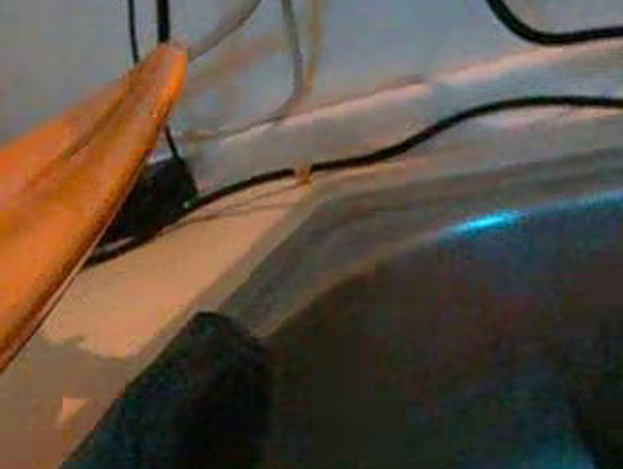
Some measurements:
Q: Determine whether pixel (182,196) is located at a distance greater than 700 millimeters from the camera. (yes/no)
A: No.
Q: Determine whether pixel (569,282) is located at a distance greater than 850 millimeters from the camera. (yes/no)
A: No.
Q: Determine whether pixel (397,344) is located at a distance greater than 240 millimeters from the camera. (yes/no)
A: Yes.
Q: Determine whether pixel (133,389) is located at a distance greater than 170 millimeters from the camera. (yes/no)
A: No.
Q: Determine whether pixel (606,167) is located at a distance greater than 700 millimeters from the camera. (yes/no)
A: No.
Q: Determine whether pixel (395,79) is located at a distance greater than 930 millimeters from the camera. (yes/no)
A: No.
